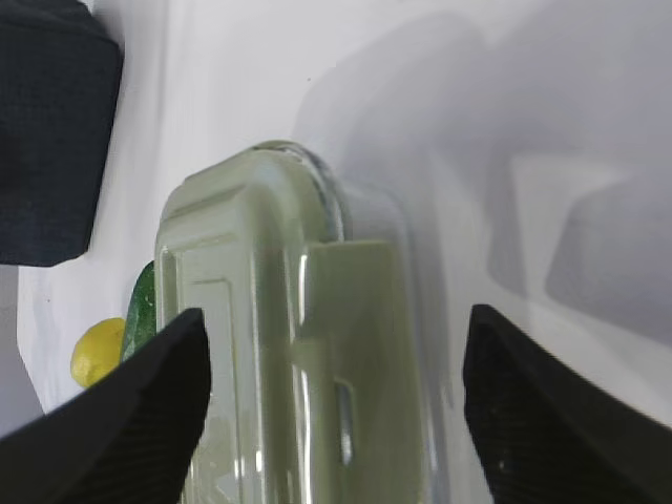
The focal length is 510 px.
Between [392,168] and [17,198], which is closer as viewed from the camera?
[392,168]

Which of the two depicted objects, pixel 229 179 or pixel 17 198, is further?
pixel 17 198

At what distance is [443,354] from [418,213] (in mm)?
48

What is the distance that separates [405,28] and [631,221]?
0.337ft

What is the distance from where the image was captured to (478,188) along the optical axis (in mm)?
158

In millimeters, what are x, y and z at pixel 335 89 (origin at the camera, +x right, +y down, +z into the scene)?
(-1, -60, 215)

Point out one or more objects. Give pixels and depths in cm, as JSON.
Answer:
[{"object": "fruit", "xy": [98, 352], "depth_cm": 37.1}, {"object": "lunch box", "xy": [285, 348], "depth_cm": 14.1}]

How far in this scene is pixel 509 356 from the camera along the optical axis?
9.3cm

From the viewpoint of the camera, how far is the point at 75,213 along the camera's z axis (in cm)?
48.2

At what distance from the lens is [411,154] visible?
0.18 meters

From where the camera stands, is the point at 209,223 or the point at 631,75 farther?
the point at 209,223

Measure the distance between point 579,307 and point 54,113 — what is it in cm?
42.3

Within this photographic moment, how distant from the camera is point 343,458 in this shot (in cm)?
13.5

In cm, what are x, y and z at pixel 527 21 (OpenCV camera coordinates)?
(5.3, -5.9, 14.4)

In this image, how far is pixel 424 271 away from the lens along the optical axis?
0.17 meters

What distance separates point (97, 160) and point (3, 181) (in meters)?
0.07

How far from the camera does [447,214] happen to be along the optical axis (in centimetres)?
16.8

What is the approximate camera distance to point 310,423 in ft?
0.44
